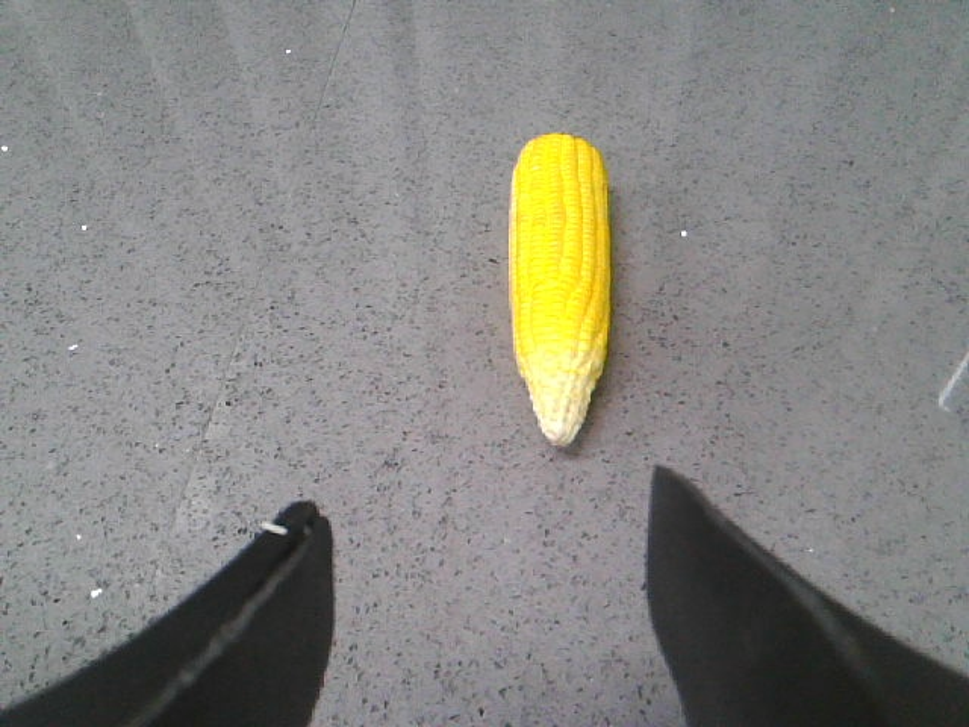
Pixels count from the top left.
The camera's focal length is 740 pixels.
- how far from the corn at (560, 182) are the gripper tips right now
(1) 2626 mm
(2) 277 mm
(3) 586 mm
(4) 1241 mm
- (2)
